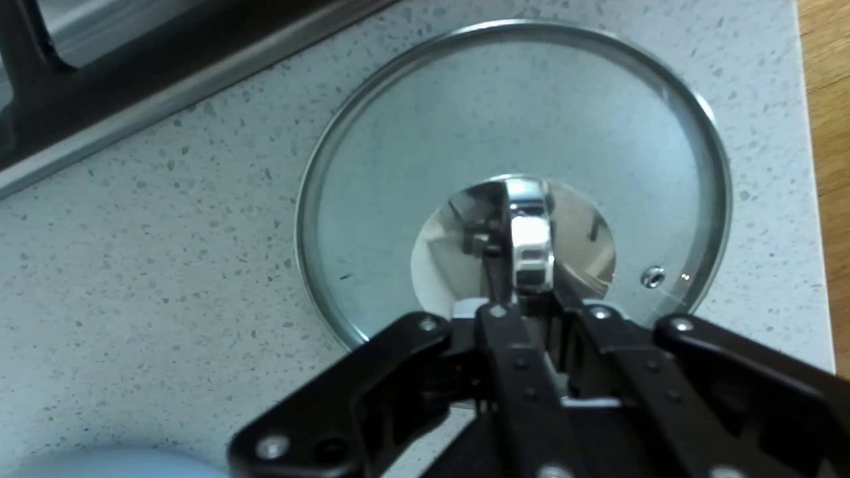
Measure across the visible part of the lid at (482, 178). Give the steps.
Physical span ~ 17.7 cm
Endpoints: (301, 192), (725, 161)
Span in pixels = sqrt((725 - 301)**2 + (192 - 161)**2) = 425 px
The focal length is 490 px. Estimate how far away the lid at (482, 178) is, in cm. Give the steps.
Depth = focal length * physical span / span in pixels = 490 * 17.7 / 425 = 20.4 cm
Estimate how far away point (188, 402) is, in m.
0.241
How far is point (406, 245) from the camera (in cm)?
21.5
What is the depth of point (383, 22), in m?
0.176
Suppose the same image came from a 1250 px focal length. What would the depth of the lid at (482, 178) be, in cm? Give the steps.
Depth = focal length * physical span / span in pixels = 1250 * 17.7 / 425 = 52.1 cm
